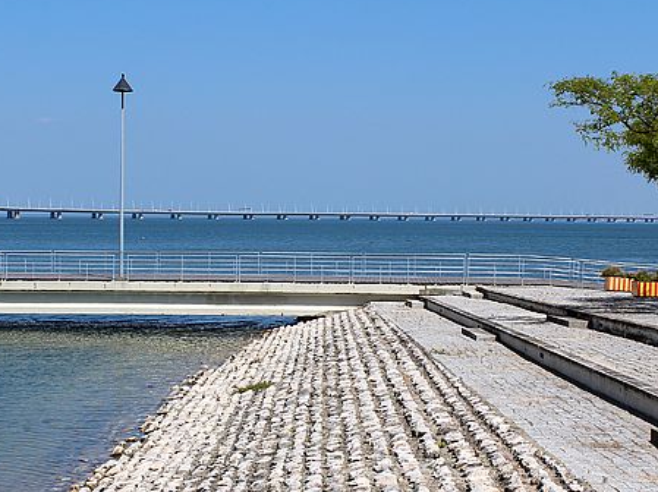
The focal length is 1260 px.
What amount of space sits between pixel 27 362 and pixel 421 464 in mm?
23802

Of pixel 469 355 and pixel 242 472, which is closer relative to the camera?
pixel 242 472

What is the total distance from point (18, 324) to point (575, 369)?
3321cm

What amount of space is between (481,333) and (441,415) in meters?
12.2

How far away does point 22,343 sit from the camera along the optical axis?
4110 centimetres

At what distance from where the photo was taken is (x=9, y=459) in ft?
63.9

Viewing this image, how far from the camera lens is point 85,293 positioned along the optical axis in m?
44.7

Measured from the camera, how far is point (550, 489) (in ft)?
34.7

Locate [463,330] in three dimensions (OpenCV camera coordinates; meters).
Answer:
(3.18, 1.99, 29.74)

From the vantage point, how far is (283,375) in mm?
26319

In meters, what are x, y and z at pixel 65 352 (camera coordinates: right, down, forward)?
(-8.09, 3.26, 38.48)

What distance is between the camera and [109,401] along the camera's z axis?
87.9 ft

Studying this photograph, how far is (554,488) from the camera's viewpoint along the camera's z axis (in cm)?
1059

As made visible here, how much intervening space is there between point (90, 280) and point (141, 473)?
28.8 meters

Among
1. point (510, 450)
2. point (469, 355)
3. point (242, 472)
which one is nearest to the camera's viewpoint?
point (510, 450)

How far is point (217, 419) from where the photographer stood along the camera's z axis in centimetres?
2115

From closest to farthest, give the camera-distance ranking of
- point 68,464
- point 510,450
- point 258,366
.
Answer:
1. point 510,450
2. point 68,464
3. point 258,366

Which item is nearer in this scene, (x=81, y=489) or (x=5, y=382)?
(x=81, y=489)

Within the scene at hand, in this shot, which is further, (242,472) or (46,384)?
(46,384)

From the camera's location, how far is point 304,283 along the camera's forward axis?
4584 cm

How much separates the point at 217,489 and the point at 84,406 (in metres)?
11.9

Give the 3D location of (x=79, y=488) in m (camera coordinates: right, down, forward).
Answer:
(-3.33, 3.24, 16.68)

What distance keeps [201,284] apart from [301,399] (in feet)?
77.0
